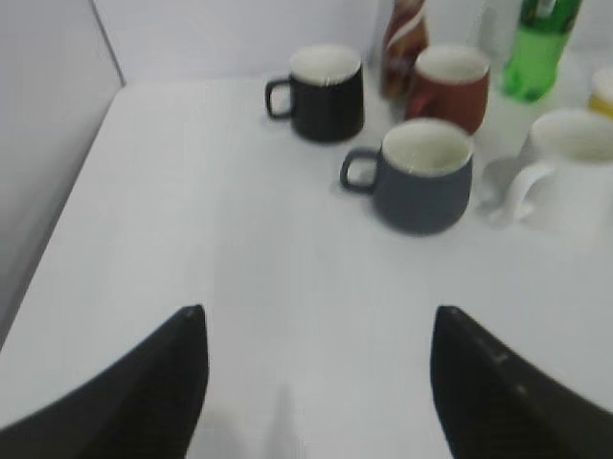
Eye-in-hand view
- What's the depth of the point at (462, 112) in this frame? I need it in meters. Just the number.
= 0.505
- Guess how far the point at (275, 259) is from the lens. I need it in meters. Just the number.
= 0.436
- Between the point at (544, 109) and the cup located at (420, 176), which is nearer the lens?
= cup located at (420, 176)
- Am I right that the point at (101, 67) is closer to the camera than the point at (287, 369), or not?
= No.
- Give me the range from the camera to the point at (347, 408). I need it in meters. Just the number.
= 0.338
